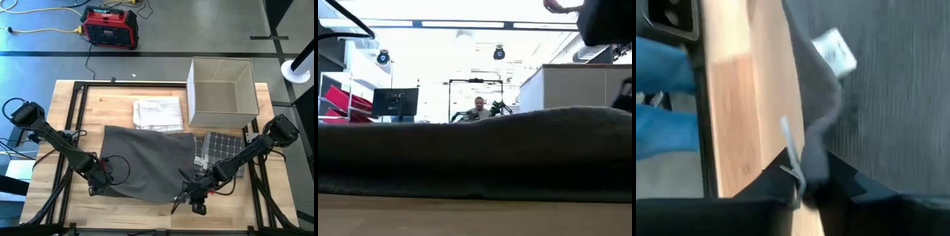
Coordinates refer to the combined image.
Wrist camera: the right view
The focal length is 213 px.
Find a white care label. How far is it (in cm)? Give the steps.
Position in the image: (835, 53)
Edges: (823, 33), (847, 73)
Span in the image = √((847 - 823)² + (73 - 33)²) = 47 px
Physical span ≈ 3.1 cm
Distance = focal length · physical span / span in the image = 213 · 3.1 / 47 = 14.0 cm
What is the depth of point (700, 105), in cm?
20.0
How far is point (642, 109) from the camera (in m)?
0.624
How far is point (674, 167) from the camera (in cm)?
116.7
